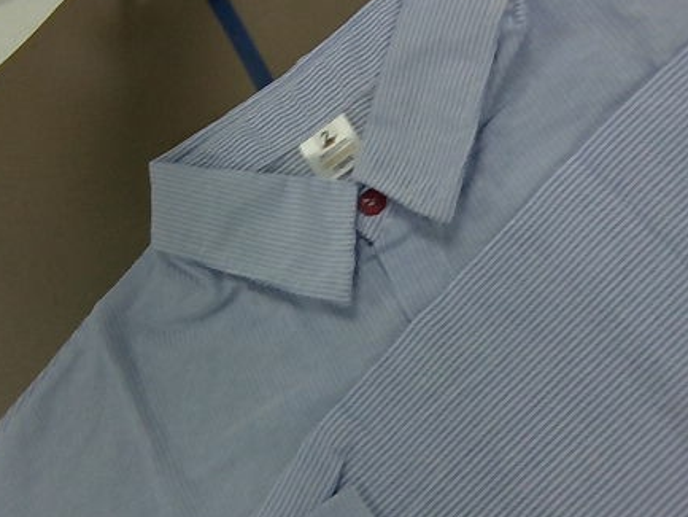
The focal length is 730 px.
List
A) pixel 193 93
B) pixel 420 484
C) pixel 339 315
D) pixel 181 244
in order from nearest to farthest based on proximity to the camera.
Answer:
pixel 420 484 < pixel 339 315 < pixel 181 244 < pixel 193 93

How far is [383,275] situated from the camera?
316 mm

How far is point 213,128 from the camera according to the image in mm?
358

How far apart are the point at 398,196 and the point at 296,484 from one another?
128 mm

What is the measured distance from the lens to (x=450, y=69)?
31.0 centimetres

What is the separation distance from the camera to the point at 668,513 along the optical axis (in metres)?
0.260

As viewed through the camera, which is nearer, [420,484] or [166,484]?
[420,484]

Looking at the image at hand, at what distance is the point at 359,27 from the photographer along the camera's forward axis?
0.336 m

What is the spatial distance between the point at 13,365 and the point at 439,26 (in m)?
0.273

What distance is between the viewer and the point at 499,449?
0.285 meters

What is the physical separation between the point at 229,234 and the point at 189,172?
0.126 ft

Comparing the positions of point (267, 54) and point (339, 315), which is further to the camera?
point (267, 54)

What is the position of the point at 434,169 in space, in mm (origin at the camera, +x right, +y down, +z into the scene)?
(38, -38, 309)

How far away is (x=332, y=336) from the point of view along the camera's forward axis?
32.0 cm

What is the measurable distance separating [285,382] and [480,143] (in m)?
0.134

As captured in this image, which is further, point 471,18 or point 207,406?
point 207,406

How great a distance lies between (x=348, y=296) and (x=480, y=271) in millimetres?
56

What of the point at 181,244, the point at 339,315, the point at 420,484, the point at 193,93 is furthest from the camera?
the point at 193,93

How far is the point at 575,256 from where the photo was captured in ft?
0.943

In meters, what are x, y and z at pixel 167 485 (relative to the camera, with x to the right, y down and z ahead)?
(-0.080, 0.103, 0.337)

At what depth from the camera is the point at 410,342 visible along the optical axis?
0.304 metres

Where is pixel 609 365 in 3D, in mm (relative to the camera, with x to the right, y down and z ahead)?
(99, 40, 277)

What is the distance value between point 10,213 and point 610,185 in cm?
30.8
